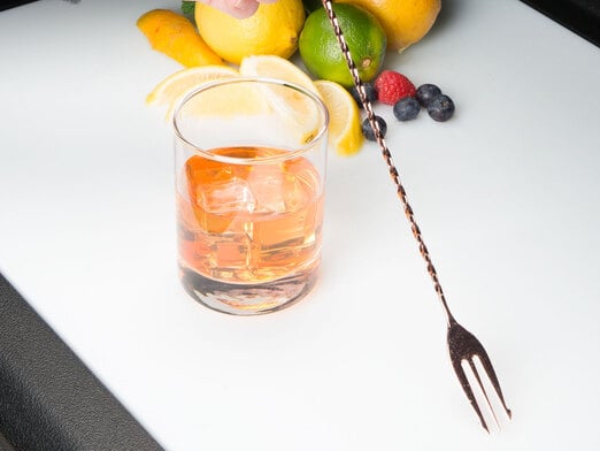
I'm wondering whether the drinking glass at x=250, y=193 is less wide than 10 centimeters.
Options: No | Yes
Answer: Yes
Pick the farther one: the citrus fruit at x=252, y=29 or the drinking glass at x=250, y=193.
Options: the citrus fruit | the drinking glass
Answer: the citrus fruit
Give me the range from the camera to the lemon wedge at x=185, y=84.
Options: 115.1 centimeters | 54.6 centimeters
Answer: 115.1 centimeters
